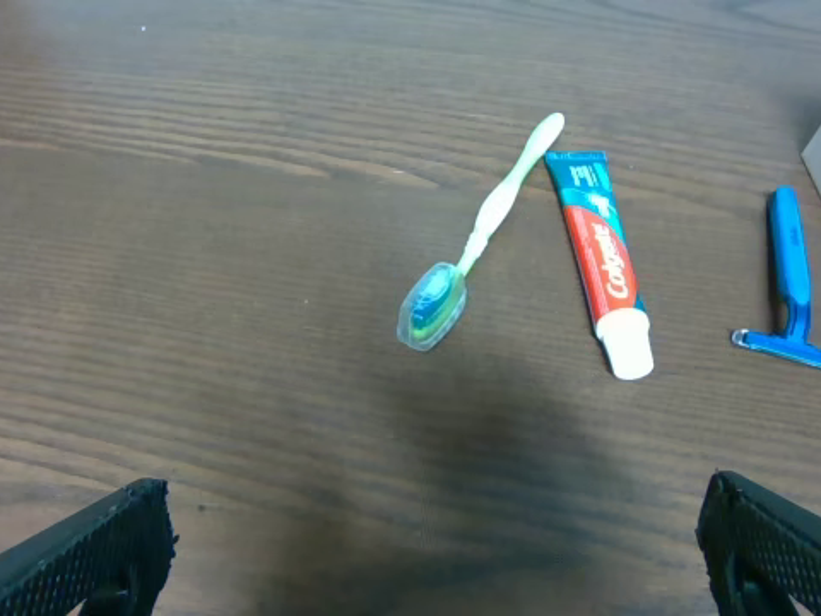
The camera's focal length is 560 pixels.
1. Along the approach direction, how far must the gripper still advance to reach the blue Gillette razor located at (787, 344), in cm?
13.4 cm
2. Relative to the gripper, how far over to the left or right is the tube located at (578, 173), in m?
0.082 m right
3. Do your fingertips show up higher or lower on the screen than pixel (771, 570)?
higher
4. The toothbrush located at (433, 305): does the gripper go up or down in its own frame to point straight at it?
down
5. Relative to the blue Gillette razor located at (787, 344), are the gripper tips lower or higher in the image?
lower
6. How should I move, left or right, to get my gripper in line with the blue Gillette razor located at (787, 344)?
right
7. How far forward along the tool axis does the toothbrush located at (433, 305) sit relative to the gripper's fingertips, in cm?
14.0 cm
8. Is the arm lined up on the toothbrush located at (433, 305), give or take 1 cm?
no
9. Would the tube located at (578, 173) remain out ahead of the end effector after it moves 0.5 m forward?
no
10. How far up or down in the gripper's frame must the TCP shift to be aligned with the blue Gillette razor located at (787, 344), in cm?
4.5 cm down
